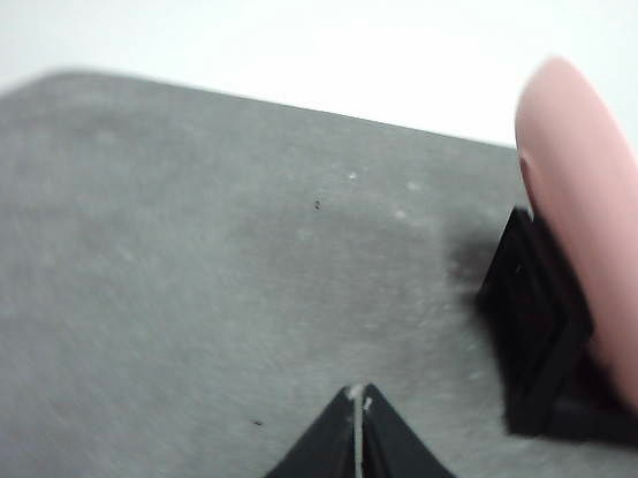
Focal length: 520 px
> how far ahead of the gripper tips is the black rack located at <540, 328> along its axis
0.144 m
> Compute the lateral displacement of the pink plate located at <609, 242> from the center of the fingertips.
0.102 m to the right
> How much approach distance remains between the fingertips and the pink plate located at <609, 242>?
0.102 m
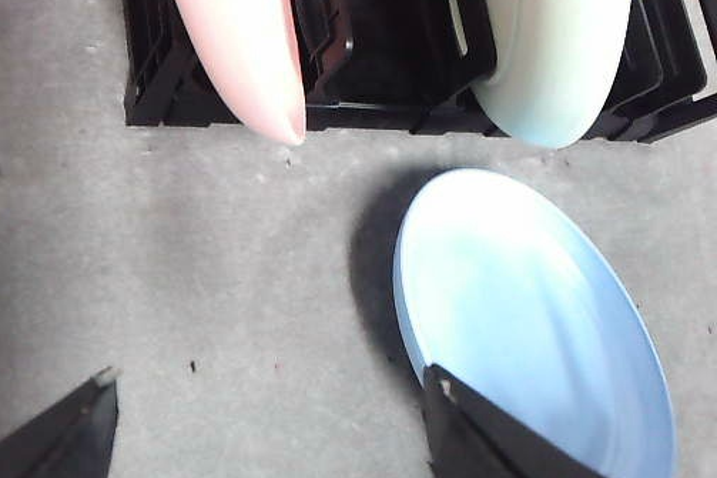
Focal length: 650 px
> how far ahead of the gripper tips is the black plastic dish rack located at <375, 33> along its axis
0.300 m
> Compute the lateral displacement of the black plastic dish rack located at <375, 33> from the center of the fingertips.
0.061 m to the right
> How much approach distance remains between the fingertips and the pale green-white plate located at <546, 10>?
0.172 m
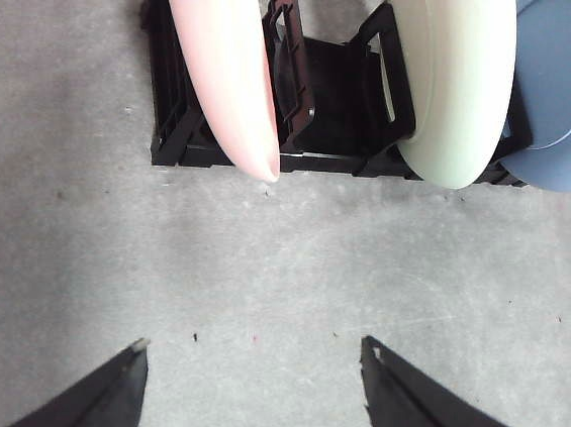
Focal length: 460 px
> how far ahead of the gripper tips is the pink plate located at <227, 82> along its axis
0.123 m
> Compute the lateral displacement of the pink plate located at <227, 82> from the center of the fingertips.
0.014 m to the left
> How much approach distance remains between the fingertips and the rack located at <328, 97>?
0.305 m
